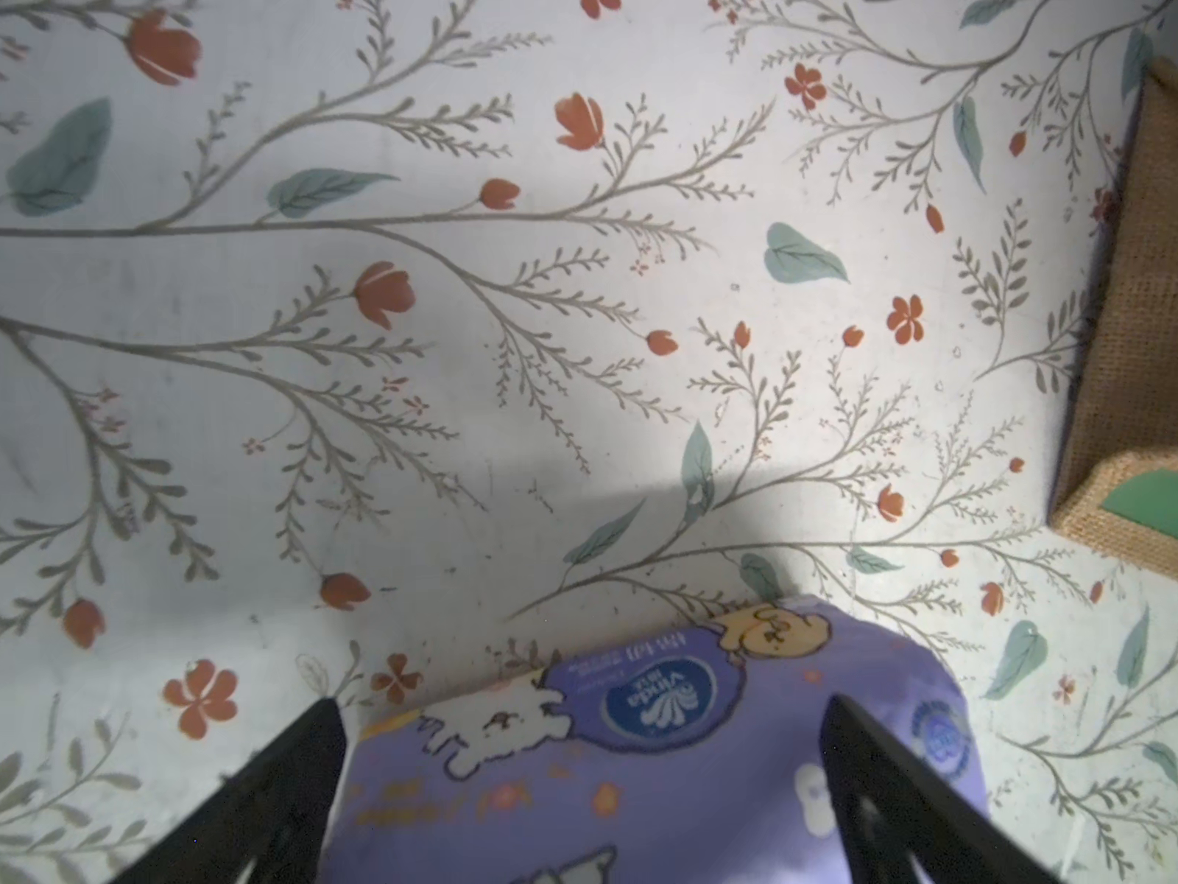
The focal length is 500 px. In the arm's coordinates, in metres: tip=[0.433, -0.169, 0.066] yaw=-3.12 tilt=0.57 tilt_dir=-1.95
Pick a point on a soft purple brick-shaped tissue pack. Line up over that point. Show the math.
Soft purple brick-shaped tissue pack: at (638, 765)
Going straight down, the gripper lands at: (551, 662)
Error right in the picture: about 0.011 m
Error up in the picture: about -0.008 m
Picture right, in the arm's axes = (cos(yaw), sin(yaw)) = (cos(-3.12), sin(-3.12)) = (-1.000, -0.022)
Picture up, in the arm's axes = (-sin(yaw), cos(yaw)) = (0.022, -1.000)
Move = error right * picture right + error up * picture up = 0.011 * (-1.000, -0.022) + (-0.008) * (0.022, -1.000) = (-0.011, 0.008) m
Target = tip + move = (0.433, -0.169) + (-0.011, 0.008) = (0.422, -0.161) m
Distance to move = sqrt((-0.011)^2 + 0.008^2) = 0.014 m
Lined up to begin with (within 0.02 m)? 0.014 < 0.02, so yes
